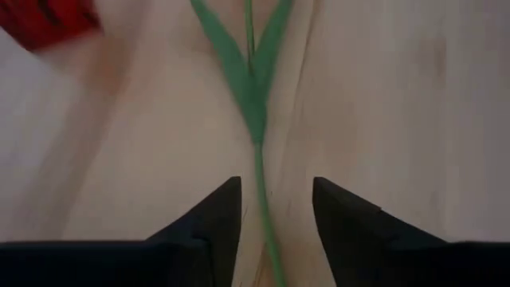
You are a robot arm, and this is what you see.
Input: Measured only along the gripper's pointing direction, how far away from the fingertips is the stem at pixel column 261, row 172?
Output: 1.8 inches
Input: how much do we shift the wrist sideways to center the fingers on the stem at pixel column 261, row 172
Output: 0.3 inches left
